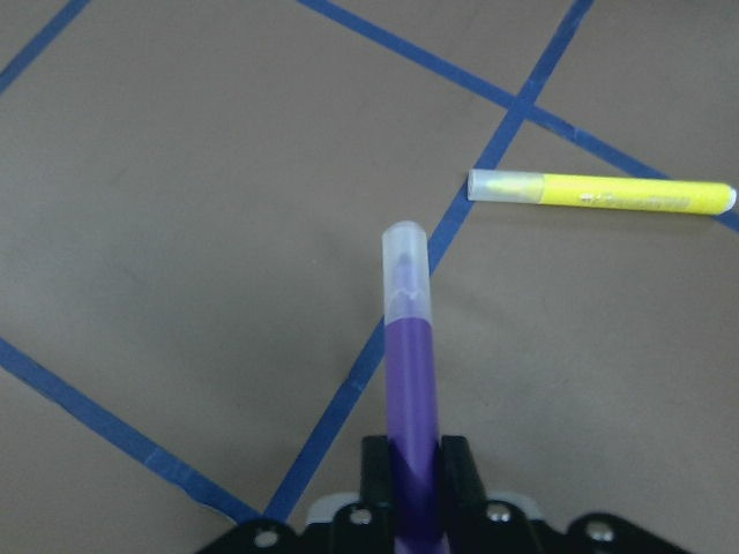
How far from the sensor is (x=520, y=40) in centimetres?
30.5

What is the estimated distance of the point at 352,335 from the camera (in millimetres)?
251

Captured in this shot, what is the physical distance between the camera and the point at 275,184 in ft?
0.894

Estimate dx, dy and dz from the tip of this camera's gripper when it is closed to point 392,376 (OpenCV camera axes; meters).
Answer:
(-0.007, -0.028, 0.002)

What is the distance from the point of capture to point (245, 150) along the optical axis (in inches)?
10.93

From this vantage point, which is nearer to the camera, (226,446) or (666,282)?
(226,446)

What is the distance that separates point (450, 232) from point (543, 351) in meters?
0.072

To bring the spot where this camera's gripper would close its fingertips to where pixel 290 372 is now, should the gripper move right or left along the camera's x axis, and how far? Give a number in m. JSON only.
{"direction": "left", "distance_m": 0.050}

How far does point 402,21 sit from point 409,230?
0.175 m

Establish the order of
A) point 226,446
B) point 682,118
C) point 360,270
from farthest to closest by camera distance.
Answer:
point 682,118
point 360,270
point 226,446

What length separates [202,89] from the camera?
0.943 feet

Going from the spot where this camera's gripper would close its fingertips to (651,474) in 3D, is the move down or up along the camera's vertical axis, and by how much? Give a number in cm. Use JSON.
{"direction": "down", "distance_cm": 3.0}

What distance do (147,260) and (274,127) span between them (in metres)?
0.094

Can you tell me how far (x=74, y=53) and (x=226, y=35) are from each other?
0.083 metres

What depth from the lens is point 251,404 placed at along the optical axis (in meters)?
0.240

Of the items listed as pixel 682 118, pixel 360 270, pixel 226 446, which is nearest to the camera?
pixel 226 446

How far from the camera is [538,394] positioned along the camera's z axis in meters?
0.246

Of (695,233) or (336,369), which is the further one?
(695,233)

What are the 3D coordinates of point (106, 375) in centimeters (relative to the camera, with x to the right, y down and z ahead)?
(-12.0, 4.4, 24.2)

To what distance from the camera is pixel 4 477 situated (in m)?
0.227

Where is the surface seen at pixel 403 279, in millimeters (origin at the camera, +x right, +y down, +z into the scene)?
(10, 0, 179)

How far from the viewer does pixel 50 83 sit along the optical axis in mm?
284

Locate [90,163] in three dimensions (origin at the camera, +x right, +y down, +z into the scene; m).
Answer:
(-0.143, -0.059, 0.272)

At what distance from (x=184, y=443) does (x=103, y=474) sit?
3.5 cm

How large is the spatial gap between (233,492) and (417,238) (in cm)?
13.6

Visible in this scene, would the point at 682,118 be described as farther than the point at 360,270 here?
Yes

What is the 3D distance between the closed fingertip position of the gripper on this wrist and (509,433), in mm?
95
